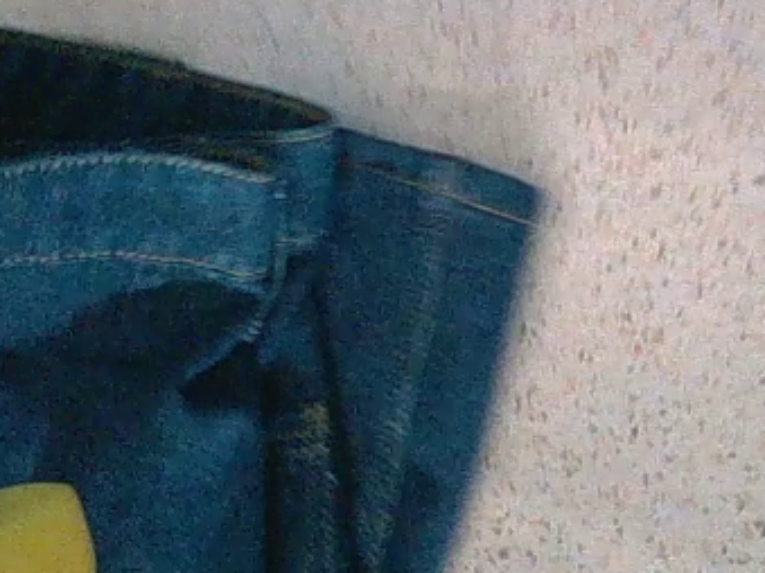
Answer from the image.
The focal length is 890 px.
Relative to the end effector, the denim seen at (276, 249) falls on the left.
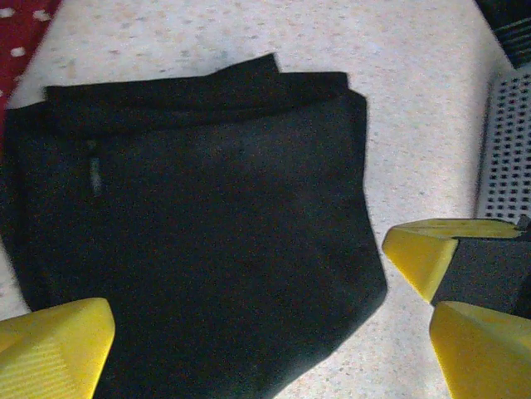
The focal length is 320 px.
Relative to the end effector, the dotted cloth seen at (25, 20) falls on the left.
